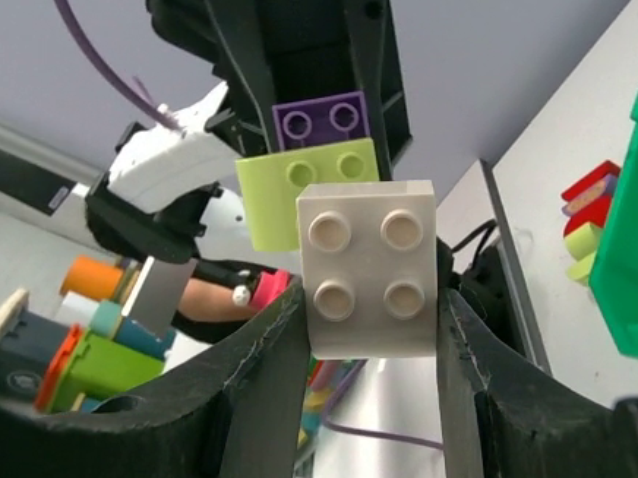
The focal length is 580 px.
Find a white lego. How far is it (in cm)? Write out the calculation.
Pixel: (365, 231)
Opposite edges: (365, 182), (372, 356)
Apparent size = sqrt((372 - 365)**2 + (356 - 182)**2) = 174 px
Real size ~ 4.1 cm
Depth = focal length * real size / apparent size = 580 * 4.1 / 174 = 13.7 cm
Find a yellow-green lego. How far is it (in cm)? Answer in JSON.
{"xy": [274, 180], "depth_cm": 18.6}
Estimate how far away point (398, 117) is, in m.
0.275
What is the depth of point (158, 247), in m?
0.565
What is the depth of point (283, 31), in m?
0.259
